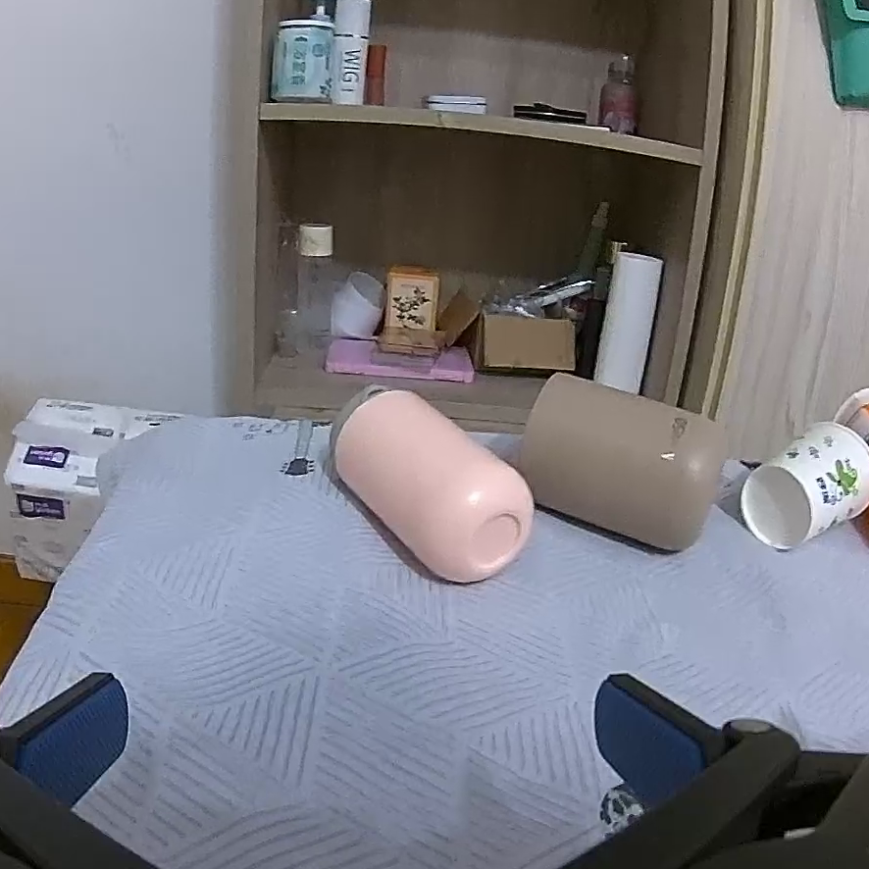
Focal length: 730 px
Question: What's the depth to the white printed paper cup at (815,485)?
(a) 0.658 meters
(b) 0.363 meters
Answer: b

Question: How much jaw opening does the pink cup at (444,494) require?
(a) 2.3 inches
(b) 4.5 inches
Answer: a

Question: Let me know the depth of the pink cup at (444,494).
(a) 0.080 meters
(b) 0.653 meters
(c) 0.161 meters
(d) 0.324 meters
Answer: d

